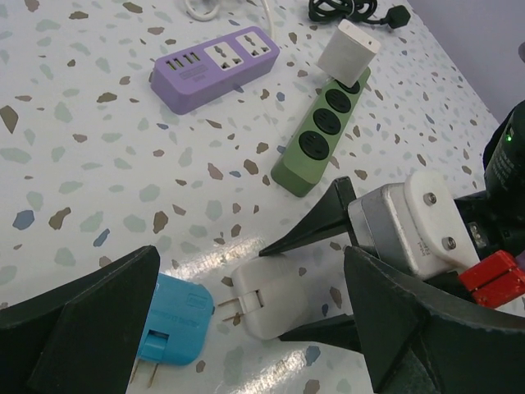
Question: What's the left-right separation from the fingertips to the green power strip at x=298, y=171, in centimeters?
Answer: 4.0 cm right, more or less.

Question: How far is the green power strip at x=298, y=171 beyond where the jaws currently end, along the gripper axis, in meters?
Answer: Something like 0.152 m.

